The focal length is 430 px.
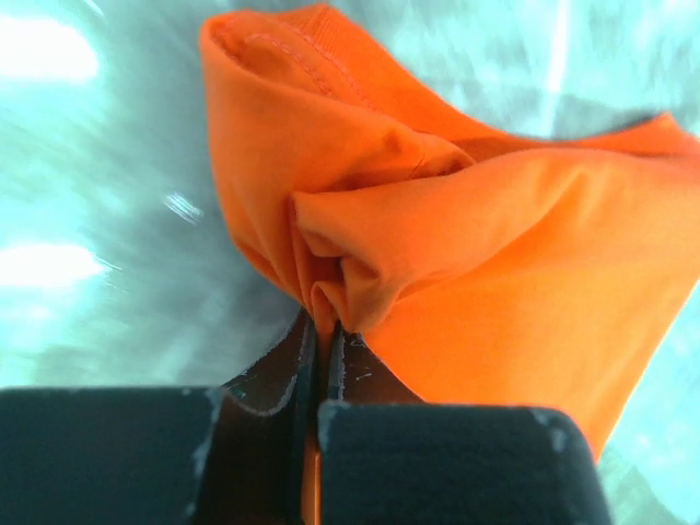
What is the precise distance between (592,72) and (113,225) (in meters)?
0.193

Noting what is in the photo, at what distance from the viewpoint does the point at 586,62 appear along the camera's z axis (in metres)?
0.174

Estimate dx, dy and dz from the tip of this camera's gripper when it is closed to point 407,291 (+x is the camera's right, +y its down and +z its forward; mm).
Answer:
(28, -8, 11)

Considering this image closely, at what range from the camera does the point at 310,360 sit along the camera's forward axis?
0.096 m

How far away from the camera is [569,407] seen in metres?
0.242

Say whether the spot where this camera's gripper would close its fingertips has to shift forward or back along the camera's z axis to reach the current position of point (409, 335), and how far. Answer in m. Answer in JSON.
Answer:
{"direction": "forward", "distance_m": 0.027}

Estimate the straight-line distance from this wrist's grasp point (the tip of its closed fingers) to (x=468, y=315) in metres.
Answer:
0.067

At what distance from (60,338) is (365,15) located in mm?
145

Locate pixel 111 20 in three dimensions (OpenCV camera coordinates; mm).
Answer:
(-63, -65, 112)

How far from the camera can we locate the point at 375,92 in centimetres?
14.2

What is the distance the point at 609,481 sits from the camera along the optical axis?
0.344 metres

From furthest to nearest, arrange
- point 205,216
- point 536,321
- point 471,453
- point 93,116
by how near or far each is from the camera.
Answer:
1. point 536,321
2. point 205,216
3. point 93,116
4. point 471,453

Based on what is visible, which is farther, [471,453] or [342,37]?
[342,37]

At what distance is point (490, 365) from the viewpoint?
20.0cm

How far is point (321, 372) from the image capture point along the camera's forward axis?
0.291ft

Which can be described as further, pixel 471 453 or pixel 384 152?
pixel 384 152

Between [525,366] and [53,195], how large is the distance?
206 mm

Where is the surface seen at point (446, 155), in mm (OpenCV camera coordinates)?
(35, -39, 153)

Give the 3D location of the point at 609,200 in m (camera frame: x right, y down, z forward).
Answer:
(0.112, -0.028, 0.182)

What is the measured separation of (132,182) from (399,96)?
90 mm

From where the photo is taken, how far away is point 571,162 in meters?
0.165

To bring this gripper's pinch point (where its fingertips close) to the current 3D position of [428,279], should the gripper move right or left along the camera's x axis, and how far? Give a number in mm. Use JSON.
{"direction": "right", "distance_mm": 35}

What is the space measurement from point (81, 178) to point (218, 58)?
0.175 feet

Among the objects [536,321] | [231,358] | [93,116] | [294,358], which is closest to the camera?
[294,358]

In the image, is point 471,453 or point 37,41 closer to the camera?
point 471,453

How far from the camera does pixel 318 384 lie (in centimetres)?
8.3

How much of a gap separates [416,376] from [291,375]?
11.0cm
